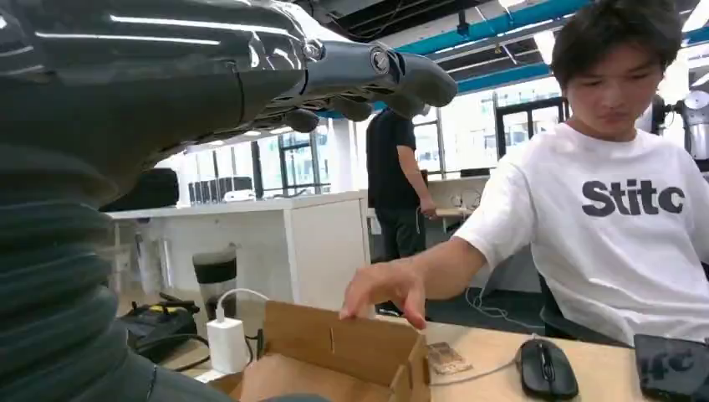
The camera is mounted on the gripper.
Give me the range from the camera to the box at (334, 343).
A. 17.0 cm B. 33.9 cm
B
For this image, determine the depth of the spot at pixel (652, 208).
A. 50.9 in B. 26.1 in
B
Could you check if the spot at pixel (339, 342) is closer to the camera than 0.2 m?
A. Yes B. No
B
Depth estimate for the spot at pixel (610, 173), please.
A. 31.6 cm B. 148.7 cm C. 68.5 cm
C
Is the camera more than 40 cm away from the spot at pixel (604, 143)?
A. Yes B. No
A
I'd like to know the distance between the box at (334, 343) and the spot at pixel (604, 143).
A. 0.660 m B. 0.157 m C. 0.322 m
A
